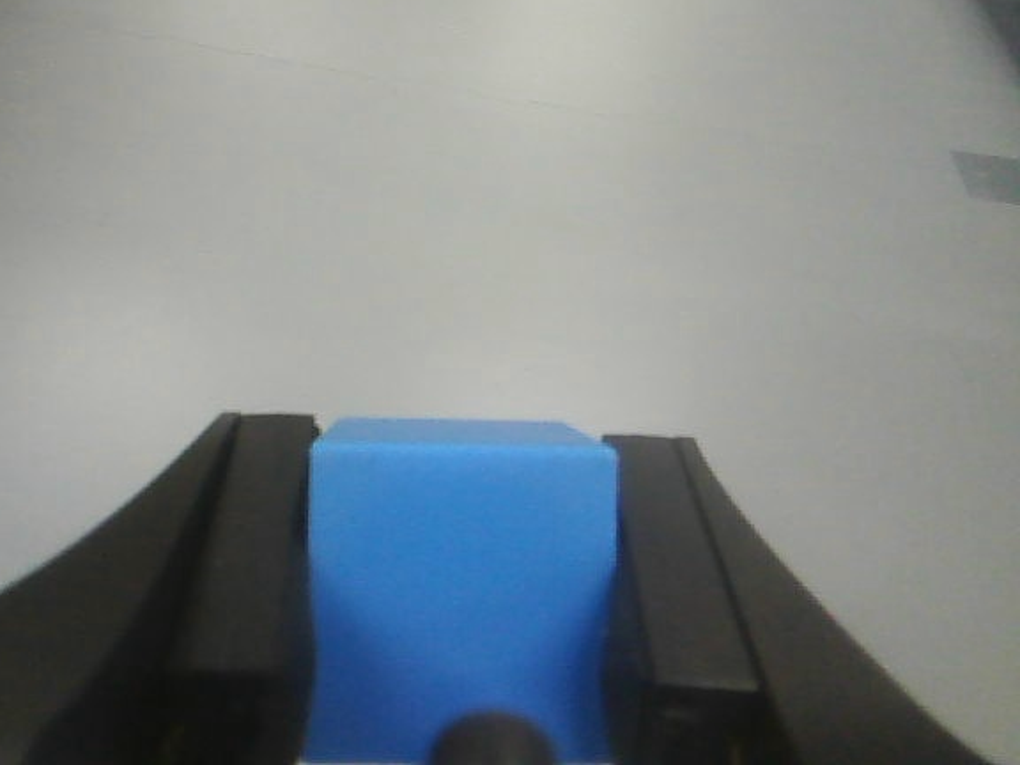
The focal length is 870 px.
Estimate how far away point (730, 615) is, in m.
0.08
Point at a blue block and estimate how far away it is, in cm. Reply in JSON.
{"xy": [464, 588], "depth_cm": 9.1}
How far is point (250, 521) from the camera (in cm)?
9.0
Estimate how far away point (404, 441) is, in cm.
9.3
